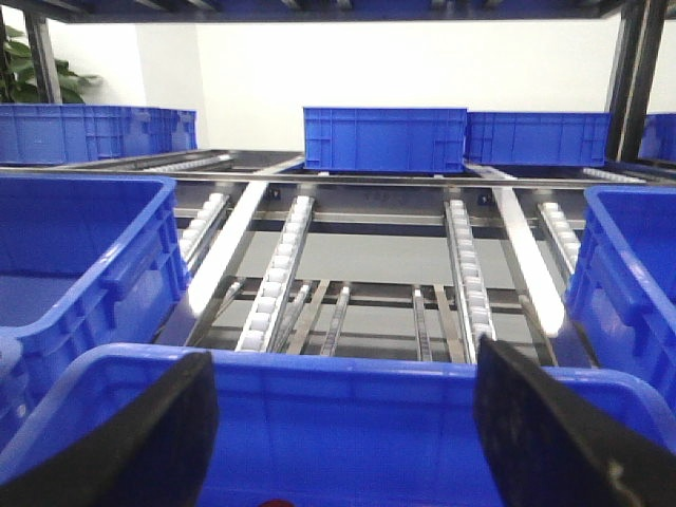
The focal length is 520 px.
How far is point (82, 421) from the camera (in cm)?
39.5
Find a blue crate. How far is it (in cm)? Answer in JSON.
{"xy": [345, 139], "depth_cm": 139.1}
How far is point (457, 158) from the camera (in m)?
1.37
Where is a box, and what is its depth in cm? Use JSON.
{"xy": [332, 432], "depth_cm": 42.5}
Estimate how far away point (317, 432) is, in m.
0.43
